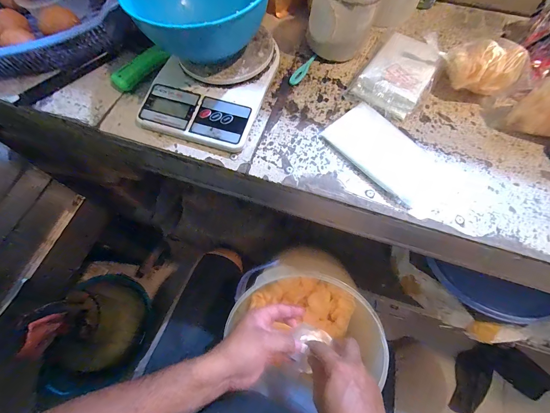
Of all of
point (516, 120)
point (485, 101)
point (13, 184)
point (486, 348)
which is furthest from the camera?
point (486, 348)

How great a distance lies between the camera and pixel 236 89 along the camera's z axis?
1.157 ft

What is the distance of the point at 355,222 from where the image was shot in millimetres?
519

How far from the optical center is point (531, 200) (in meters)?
0.31

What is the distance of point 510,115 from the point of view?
1.110 feet

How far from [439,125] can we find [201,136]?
31.9cm

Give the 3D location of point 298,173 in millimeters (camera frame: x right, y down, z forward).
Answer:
(29, -42, 328)

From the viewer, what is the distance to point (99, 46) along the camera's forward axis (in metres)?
0.39

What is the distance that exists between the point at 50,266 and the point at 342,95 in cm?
64.0

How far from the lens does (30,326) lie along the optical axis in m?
0.51

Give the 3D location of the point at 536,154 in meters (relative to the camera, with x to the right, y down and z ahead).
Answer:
(0.338, -0.067, 0.338)

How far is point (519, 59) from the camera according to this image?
321 millimetres

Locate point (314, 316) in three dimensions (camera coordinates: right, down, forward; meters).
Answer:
(0.085, 0.236, 0.564)

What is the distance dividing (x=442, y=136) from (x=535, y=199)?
0.13 meters

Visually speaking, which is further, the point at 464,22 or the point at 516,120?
the point at 464,22

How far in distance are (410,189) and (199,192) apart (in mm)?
483

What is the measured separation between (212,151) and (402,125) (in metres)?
0.26

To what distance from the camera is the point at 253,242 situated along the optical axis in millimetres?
638

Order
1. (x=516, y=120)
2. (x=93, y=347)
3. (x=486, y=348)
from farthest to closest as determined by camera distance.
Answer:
1. (x=486, y=348)
2. (x=93, y=347)
3. (x=516, y=120)

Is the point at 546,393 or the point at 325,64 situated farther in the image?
the point at 546,393

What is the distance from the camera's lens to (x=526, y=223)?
30.1 centimetres

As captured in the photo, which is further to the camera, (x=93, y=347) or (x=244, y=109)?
(x=93, y=347)

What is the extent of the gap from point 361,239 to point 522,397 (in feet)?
2.92
